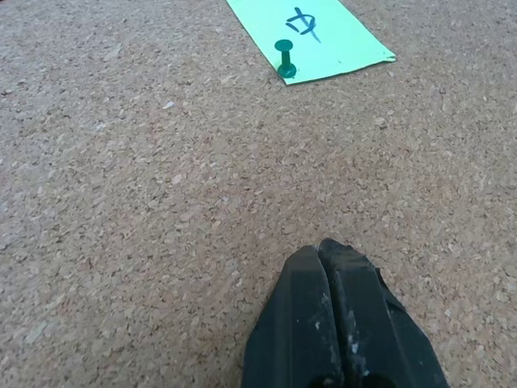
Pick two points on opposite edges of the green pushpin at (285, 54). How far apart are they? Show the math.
True size ≈ 1.3 cm
Edge pixels: (284, 39), (287, 77)
Apparent size = sqrt((287 - 284)^2 + (77 - 39)^2) = 38 px
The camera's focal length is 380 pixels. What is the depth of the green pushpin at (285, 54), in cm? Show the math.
Distance from the camera = focal length * true size / apparent size = 380 * 1.3 / 38 = 13.0 cm
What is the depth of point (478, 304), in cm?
9.9
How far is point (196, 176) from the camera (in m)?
0.119
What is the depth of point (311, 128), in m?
0.132
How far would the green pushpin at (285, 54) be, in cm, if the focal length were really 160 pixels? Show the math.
Distance from the camera = focal length * true size / apparent size = 160 * 1.3 / 38 = 5.5 cm
